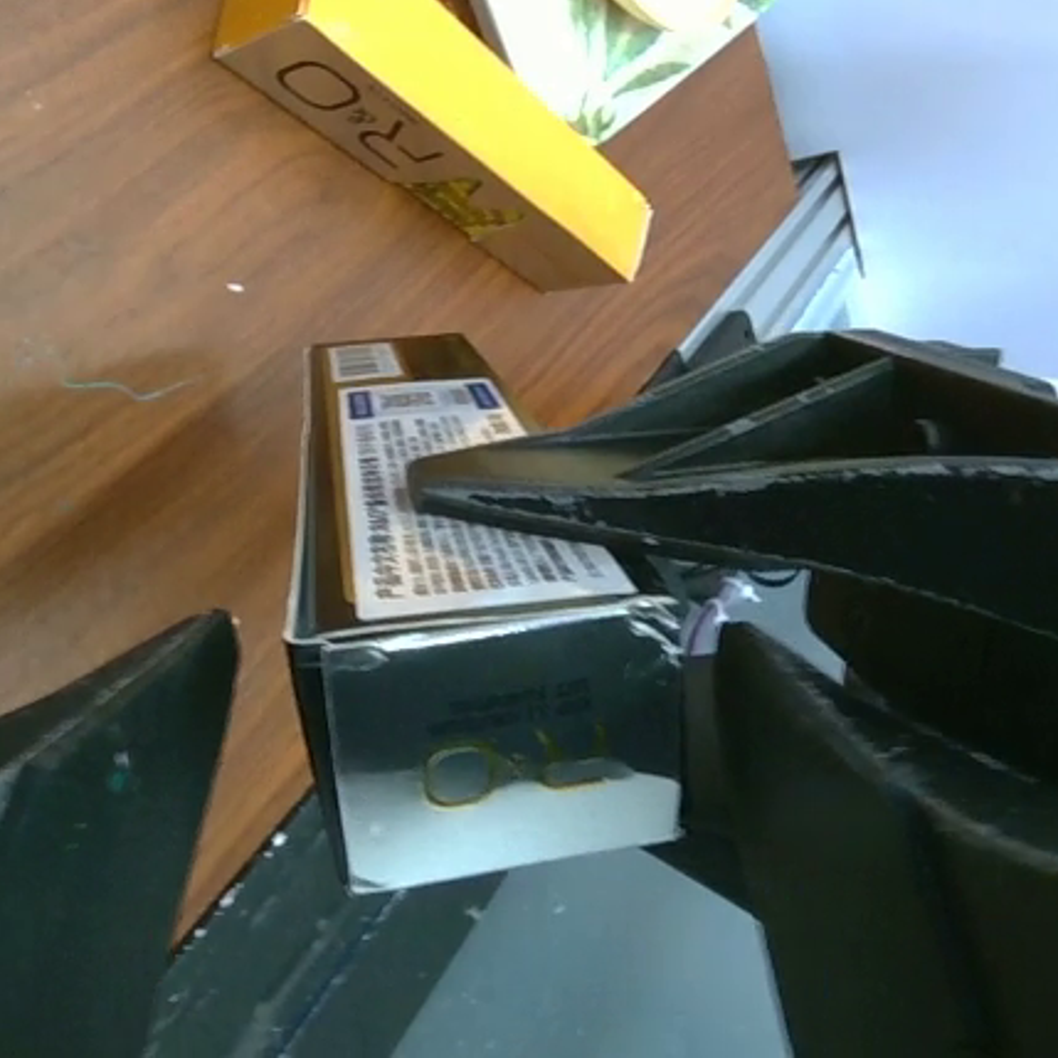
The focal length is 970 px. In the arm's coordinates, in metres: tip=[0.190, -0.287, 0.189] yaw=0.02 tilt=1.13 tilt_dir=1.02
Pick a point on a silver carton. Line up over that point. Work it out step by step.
Silver carton: pixel (472, 615)
Going straight down, the gripper lands at: (470, 632)
Error right in the picture ≈ -0.020 m
Error up in the picture ≈ 0.006 m
Picture right, in the arm's axes = (cos(yaw), sin(yaw)) = (cos(0.02), sin(0.02)) = (1.000, 0.020)
Picture up, in the arm's axes = (-sin(yaw), cos(yaw)) = (-0.020, 1.000)
Move = error right · picture right + error up · picture up = -0.020 · (1.000, 0.020) + 0.006 · (-0.020, 1.000) = (-0.020, 0.006) m
New position = tip + move = (0.190, -0.287) + (-0.020, 0.006) = (0.170, -0.281) m
Distance to move = √((-0.020)² + 0.006²) = 0.021 m
Already lined up (within 0.02 m)? 0.021 ≥ 0.02, so no
